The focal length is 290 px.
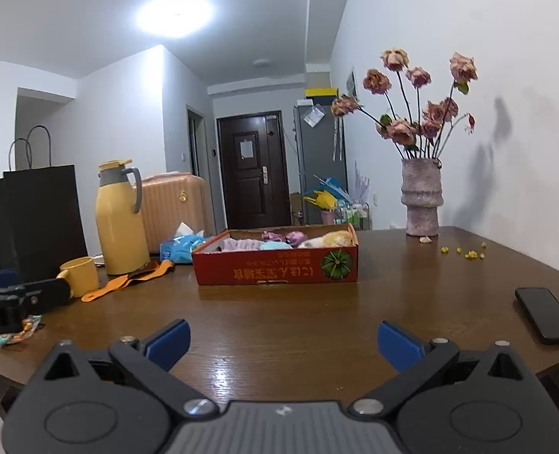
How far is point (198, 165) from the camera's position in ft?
13.975

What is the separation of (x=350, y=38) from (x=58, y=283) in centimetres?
276.1

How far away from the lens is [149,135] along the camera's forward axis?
2.887 meters

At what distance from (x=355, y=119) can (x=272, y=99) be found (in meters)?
2.762

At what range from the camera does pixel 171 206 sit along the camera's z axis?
84.3 centimetres

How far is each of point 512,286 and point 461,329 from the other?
0.210m

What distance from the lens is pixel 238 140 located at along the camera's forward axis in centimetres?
502.1

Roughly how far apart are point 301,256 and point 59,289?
41.7 centimetres

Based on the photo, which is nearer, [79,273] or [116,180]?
[79,273]

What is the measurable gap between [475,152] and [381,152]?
3.786 feet

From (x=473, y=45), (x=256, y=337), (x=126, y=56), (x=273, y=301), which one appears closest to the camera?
(x=256, y=337)

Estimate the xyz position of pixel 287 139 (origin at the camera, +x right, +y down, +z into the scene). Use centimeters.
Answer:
(13.1, -154.8, 496.0)

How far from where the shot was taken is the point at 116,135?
9.491 ft

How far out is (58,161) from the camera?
9.725ft

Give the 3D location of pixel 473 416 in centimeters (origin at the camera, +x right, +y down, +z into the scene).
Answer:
(4.2, 3.9, 4.1)

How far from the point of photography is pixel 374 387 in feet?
0.788

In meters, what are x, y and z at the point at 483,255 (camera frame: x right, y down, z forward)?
(0.481, 0.055, 0.558)

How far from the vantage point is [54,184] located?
1.858ft

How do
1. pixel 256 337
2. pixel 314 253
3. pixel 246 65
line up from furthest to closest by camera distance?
1. pixel 246 65
2. pixel 314 253
3. pixel 256 337

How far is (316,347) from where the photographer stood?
328 millimetres

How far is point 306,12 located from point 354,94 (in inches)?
46.14

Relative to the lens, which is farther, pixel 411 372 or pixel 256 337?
pixel 256 337

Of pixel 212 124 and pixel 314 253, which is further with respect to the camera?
pixel 212 124
